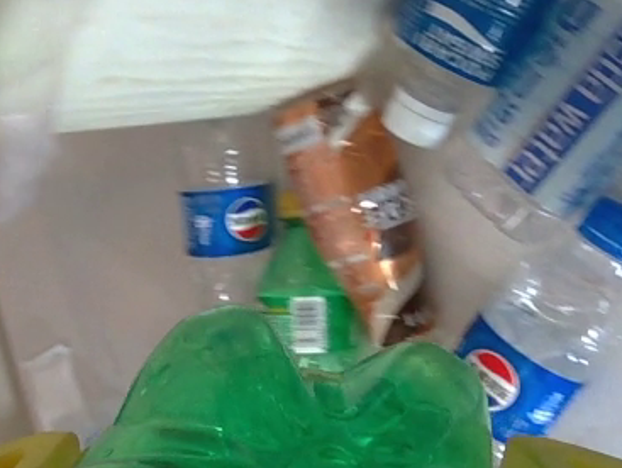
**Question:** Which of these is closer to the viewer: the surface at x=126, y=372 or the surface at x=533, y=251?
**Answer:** surface at x=533, y=251

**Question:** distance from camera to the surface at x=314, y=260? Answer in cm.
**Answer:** 37.6

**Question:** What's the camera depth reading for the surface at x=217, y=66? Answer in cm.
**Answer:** 26.8

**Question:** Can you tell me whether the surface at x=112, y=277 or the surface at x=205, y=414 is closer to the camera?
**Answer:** surface at x=205, y=414

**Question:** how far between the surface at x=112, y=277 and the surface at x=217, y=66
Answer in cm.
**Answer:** 35.5

